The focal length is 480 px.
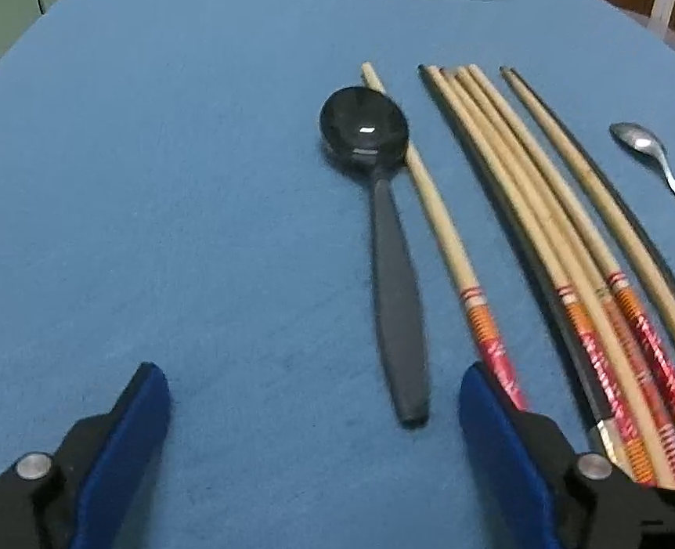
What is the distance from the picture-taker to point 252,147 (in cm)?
20.3

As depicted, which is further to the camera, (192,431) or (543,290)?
(543,290)

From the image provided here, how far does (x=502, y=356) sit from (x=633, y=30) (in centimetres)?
43.3

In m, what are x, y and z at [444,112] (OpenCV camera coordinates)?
(0.054, -0.080, 0.227)

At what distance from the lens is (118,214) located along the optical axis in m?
0.175

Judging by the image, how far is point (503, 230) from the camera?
17.4cm

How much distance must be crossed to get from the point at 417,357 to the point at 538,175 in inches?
4.01

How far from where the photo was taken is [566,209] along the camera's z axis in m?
0.174

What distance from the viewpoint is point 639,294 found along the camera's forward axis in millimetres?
153

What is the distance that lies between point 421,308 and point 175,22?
29.3 cm

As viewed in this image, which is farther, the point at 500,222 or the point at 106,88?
the point at 106,88

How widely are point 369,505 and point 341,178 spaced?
12.5 centimetres

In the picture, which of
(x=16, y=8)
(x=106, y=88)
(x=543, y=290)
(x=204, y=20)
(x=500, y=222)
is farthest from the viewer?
(x=16, y=8)

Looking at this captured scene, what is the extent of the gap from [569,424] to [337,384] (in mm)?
69

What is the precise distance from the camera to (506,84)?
252mm

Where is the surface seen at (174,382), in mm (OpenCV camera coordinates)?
(-47, 31, 131)

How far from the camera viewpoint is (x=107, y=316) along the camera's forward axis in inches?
5.66

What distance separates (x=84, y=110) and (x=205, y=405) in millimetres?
191

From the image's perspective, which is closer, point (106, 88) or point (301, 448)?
point (301, 448)

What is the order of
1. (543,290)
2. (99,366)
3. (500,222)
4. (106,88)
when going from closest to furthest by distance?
(99,366) → (543,290) → (500,222) → (106,88)

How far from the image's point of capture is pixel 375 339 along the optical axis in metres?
0.143

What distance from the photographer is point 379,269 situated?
149 mm

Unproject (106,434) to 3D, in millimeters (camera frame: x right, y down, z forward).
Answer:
(-46, 33, 86)
